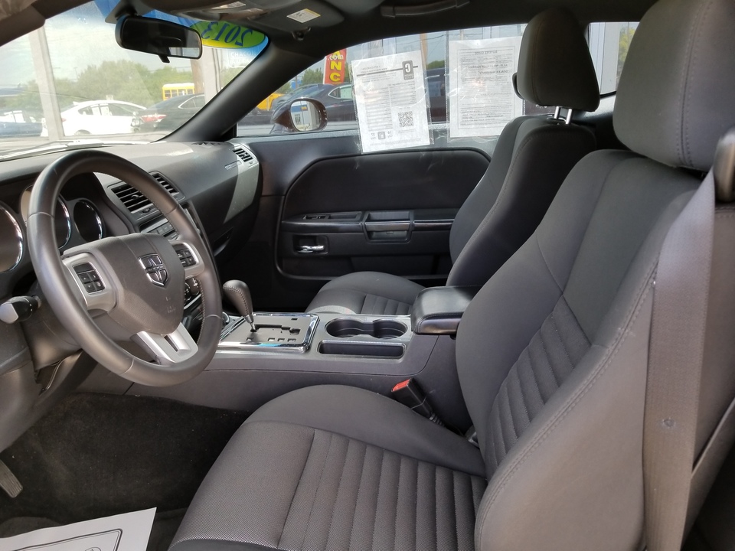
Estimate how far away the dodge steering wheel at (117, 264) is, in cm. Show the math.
Edge pixels: (61, 157), (191, 379)
Actual size ≈ 40.1 cm
Apparent size = √((191 − 61)² + (379 − 157)²) = 257 px
Focal length ≈ 550 px
Depth = focal length × actual size ÷ apparent size = 550 × 40.1 ÷ 257 = 85.8 cm
